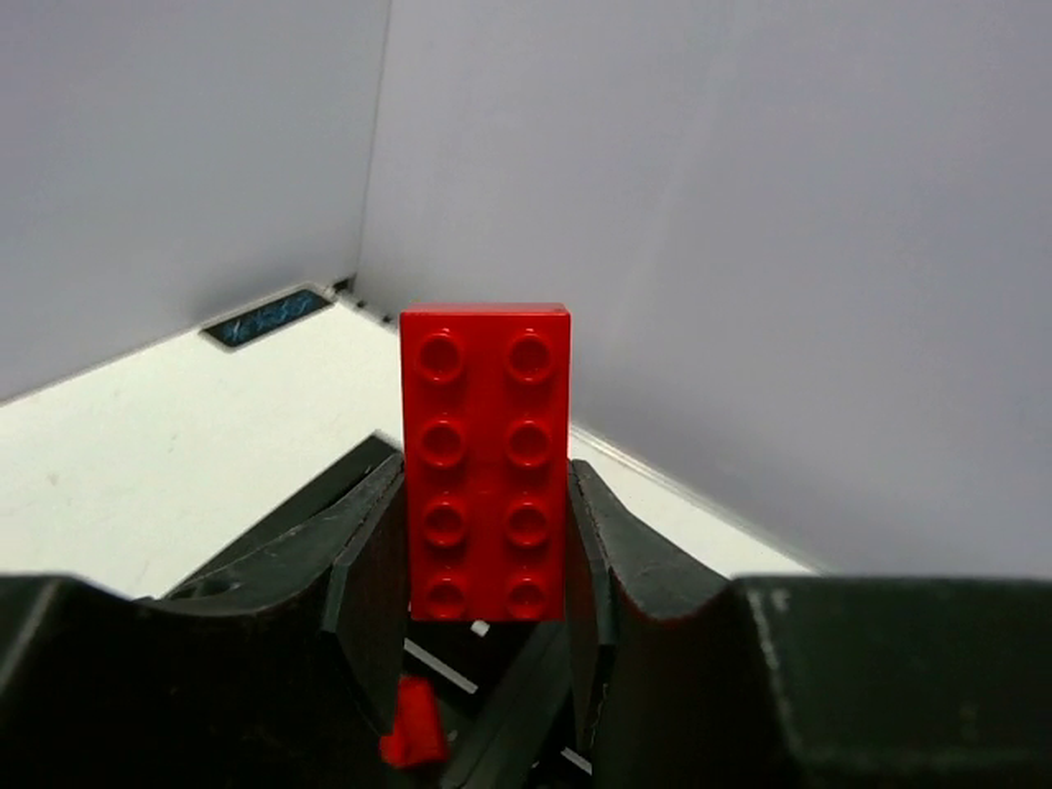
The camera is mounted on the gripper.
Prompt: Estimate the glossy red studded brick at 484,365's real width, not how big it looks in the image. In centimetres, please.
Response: About 3.1 centimetres.

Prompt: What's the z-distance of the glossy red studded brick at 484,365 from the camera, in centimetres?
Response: Depth: 12.0 centimetres.

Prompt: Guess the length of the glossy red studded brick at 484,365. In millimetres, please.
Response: around 63 millimetres

